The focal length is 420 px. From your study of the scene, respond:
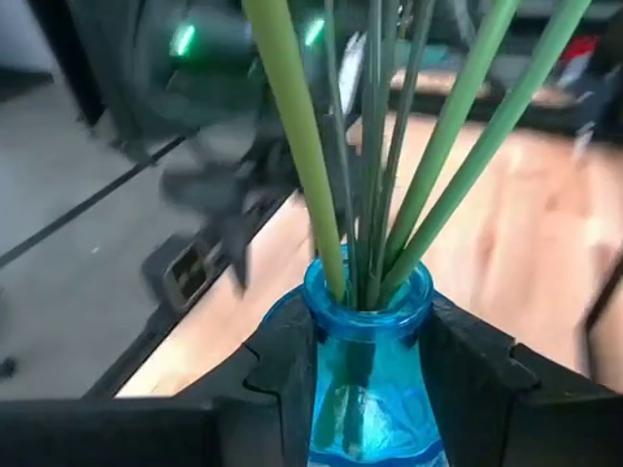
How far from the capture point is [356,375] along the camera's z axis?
9.3cm

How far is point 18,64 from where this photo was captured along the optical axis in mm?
3355

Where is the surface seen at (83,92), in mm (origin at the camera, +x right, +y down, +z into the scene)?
(-1345, -834, 2542)

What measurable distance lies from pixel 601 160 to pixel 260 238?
44.4 cm

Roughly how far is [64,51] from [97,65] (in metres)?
0.45

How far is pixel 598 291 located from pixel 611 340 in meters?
0.05

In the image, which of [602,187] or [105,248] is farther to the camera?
[105,248]

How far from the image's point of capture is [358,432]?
0.09 metres

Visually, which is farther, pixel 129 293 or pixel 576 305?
pixel 129 293

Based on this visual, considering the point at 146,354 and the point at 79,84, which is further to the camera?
the point at 79,84

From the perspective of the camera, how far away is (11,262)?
175.7 cm

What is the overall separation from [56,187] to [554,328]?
7.945ft

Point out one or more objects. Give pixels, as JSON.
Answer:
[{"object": "blue glass vase", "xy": [366, 376]}, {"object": "green stems", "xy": [371, 143]}]

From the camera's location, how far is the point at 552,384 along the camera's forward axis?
2.29 inches

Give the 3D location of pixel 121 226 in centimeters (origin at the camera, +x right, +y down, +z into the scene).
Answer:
(-83.8, -3.1, 190.0)

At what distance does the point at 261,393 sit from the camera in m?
0.06

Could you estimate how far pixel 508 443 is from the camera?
0.06 metres

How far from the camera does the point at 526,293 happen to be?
0.36 m
